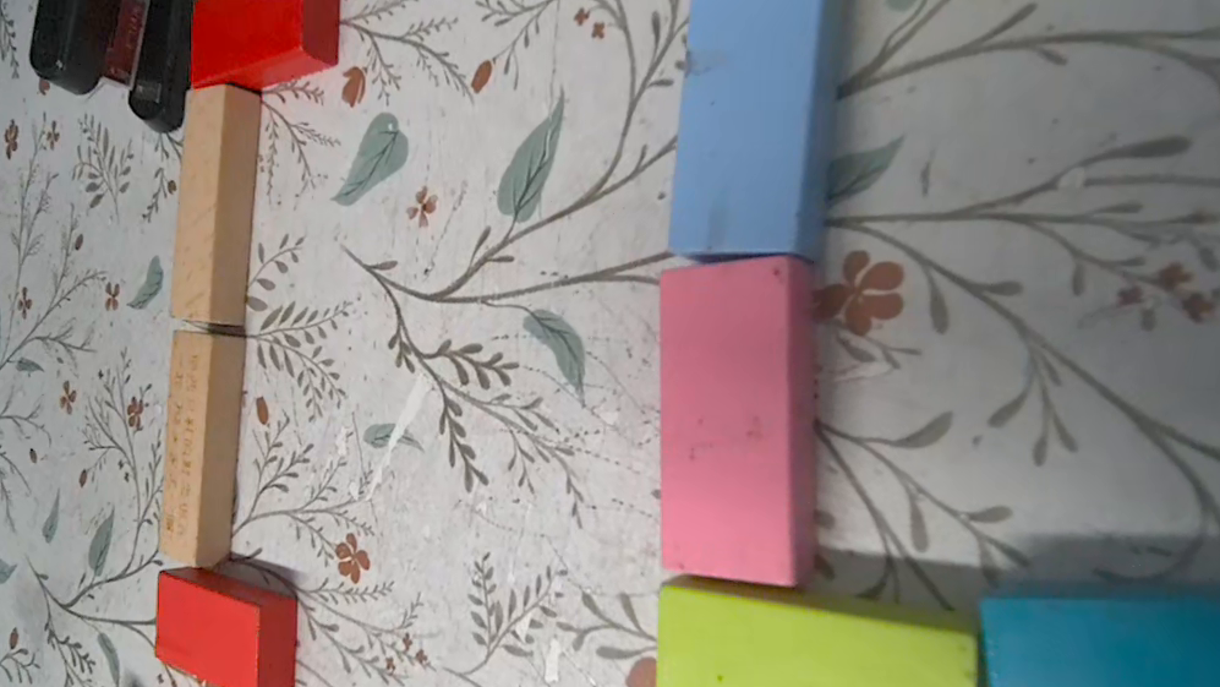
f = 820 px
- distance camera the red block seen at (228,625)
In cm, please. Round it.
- 27 cm
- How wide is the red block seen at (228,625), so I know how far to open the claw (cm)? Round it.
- 4 cm
